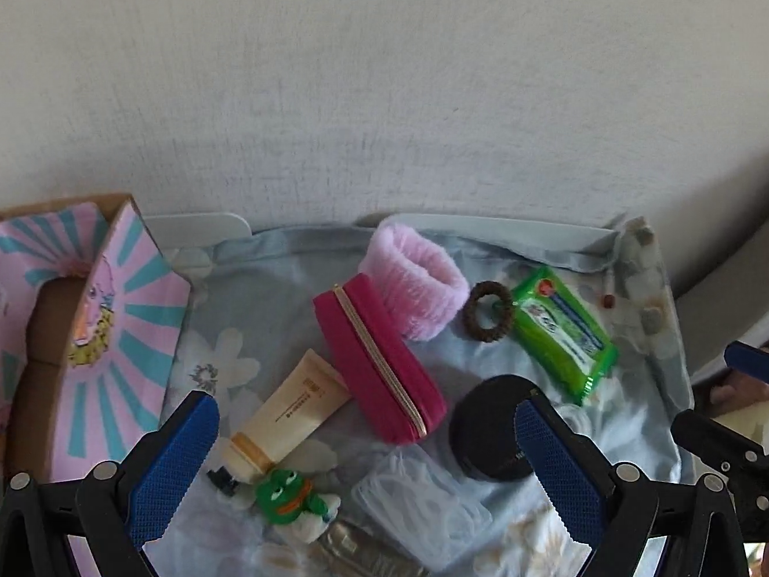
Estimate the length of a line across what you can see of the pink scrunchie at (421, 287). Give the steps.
Physical size ≈ 7.5 cm
Edges: (380, 227), (445, 326)
Size in the image = √((445 − 380)² + (326 − 227)²) = 118 px
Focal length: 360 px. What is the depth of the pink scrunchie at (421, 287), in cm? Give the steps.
Depth = focal length × physical size ÷ size in the image = 360 × 7.5 ÷ 118 = 22.9 cm
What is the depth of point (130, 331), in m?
0.178
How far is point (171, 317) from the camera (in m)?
0.221
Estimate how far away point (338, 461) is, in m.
0.199
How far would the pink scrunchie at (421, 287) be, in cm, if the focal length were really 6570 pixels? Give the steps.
Depth = focal length × physical size ÷ size in the image = 6570 × 7.5 ÷ 118 = 417.6 cm
